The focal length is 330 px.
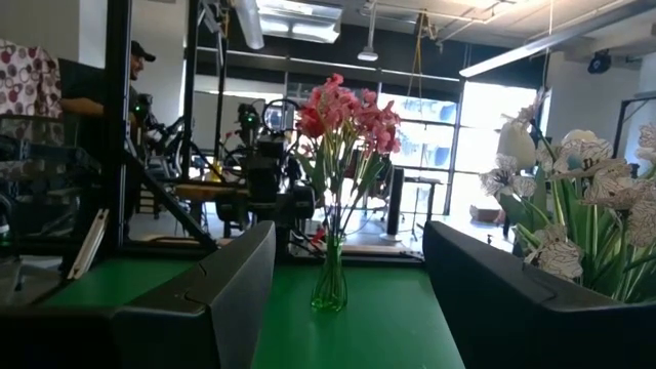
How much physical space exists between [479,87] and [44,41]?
5.202m

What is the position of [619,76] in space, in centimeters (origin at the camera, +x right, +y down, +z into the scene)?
(389.1, -139.2, 436.6)

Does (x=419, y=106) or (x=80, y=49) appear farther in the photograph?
(x=419, y=106)

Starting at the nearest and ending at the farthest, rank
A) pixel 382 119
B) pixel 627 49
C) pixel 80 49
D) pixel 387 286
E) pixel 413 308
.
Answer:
1. pixel 382 119
2. pixel 413 308
3. pixel 387 286
4. pixel 80 49
5. pixel 627 49

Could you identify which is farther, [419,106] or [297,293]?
[419,106]

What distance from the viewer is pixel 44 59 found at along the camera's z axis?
117.60 inches

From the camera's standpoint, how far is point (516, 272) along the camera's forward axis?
0.071m

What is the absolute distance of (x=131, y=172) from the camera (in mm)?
720

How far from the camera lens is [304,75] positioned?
4701 mm

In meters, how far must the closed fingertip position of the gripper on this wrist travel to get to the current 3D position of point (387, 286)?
0.601

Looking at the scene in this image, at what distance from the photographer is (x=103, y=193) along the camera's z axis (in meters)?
0.691

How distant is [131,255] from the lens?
74.0 cm

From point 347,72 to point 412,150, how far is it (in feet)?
4.758

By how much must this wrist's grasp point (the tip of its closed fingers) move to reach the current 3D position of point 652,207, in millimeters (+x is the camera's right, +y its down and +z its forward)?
(155, -5, 58)

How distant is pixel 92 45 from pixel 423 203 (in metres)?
4.320

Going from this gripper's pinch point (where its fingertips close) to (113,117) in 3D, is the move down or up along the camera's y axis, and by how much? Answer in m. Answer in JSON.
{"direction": "up", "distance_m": 0.150}

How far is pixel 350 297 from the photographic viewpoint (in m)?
0.601

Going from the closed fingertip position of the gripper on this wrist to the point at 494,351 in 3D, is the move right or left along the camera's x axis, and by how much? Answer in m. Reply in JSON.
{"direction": "right", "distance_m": 0.026}

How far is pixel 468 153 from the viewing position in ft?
15.957

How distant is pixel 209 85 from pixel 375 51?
2329 millimetres

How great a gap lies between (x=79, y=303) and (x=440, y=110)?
16.081 feet

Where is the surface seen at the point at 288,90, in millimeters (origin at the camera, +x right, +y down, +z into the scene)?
(-533, -1282, 4708)

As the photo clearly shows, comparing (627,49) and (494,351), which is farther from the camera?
(627,49)

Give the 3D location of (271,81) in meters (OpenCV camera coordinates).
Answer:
(-0.776, -1.406, 4.680)

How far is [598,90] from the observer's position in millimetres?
4426

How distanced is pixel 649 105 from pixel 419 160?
8.610 feet

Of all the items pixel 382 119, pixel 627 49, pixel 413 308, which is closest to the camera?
pixel 382 119
